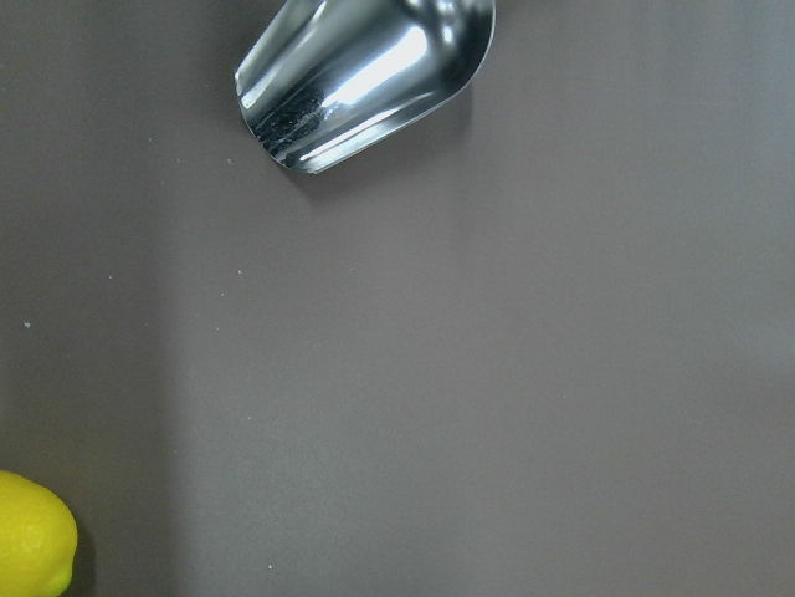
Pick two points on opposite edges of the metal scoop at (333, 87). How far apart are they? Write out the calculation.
Real size ≈ 12.4 cm
Endpoints: (235, 87), (463, 87)
Apparent size = 463 - 235 = 228 px
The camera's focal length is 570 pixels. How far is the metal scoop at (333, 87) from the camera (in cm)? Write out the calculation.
Distance = focal length × real size / apparent size = 570 × 12.4 / 228 = 31.0 cm
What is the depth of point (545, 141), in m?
0.357
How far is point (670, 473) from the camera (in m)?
0.391
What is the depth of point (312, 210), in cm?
33.8
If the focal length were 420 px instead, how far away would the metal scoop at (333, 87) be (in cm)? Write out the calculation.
Distance = focal length × real size / apparent size = 420 × 12.4 / 228 = 22.8 cm
